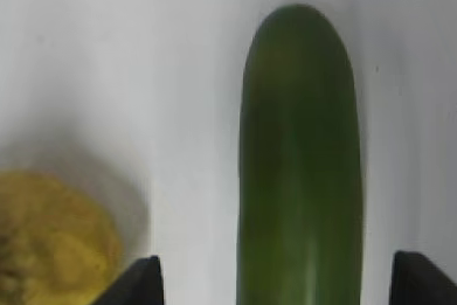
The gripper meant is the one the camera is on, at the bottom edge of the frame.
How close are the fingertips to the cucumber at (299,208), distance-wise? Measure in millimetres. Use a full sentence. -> The separation between the fingertips and the cucumber at (299,208) measures 62 millimetres.
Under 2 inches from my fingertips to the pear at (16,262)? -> no
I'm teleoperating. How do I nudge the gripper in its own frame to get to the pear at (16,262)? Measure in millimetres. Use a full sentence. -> The TCP reaches the pear at (16,262) after a tool-frame translation of 76 millimetres left, 22 millimetres down and 49 millimetres forward.
